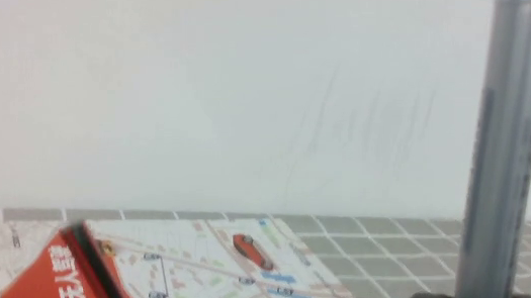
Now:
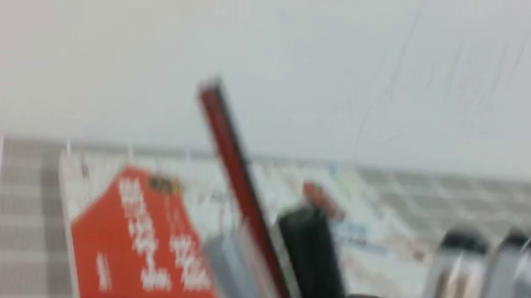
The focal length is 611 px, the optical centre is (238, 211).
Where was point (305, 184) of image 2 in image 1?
[236, 237]
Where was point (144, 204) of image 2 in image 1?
[74, 269]
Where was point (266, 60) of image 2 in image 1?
[192, 121]
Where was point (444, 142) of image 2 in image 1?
[366, 188]
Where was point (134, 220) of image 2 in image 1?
[64, 287]
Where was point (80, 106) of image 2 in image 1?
[12, 173]
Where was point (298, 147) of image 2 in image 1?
[229, 200]
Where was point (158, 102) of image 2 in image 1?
[89, 165]
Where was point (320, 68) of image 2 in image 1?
[244, 126]
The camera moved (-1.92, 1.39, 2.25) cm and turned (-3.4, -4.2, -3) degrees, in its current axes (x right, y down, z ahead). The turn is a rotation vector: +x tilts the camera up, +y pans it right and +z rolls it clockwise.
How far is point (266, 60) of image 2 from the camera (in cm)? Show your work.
In image 1: (192, 121)
Lens distortion: small
Without the rotation = (192, 121) rotated by (3.4, 4.2, 3) degrees = (242, 83)
Disparity in x = 242 − 266 = -24 px
Pixels from centre = 242 − 238 = 4 px
Depth = (focal length × move right − pixels from centre × move ahead) / disparity = (611 × (-1.92) − 4 × 2.25) / (-24) = (-1173.12 − 9) / (-24) = -1182.12 / (-24) = 49.3 cm
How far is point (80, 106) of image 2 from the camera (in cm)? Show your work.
In image 1: (12, 173)
Lens distortion: small
Without the rotation = (12, 173) rotated by (3.4, 4.2, 3) degrees = (64, 127)
Disparity in y = 127 − 106 = 21 px
Pixels from centre = 127 − 211 = -84 px
Depth = (focal length × move down − pixels from centre × move ahead) / disparity = (611 × 1.39 − (-84) × 2.25) / 21 = (849.29 − (-189)) / 21 = 1038.29 / 21 = 49.4 cm
